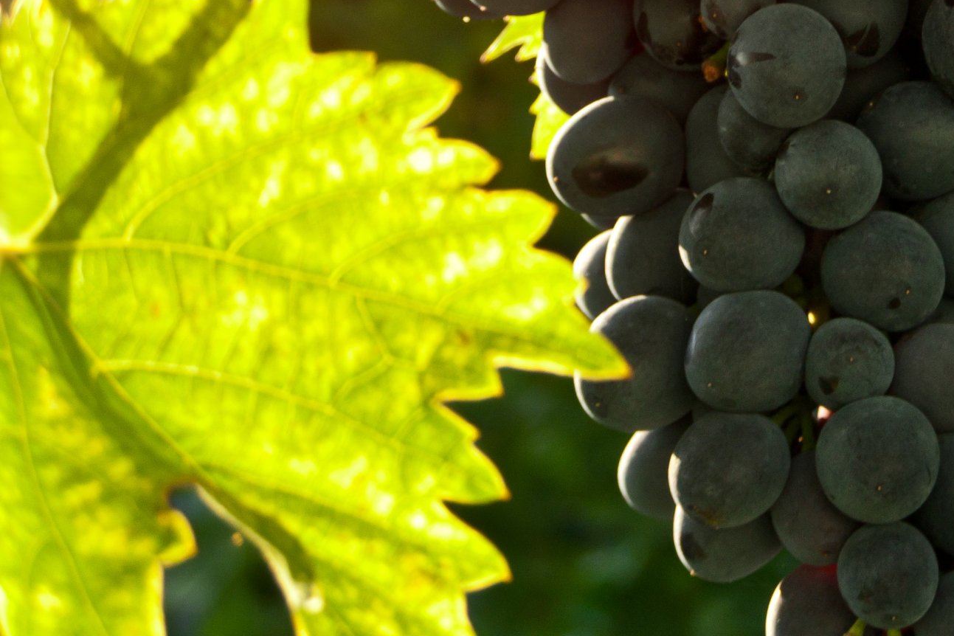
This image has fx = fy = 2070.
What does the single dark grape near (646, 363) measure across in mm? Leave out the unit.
18

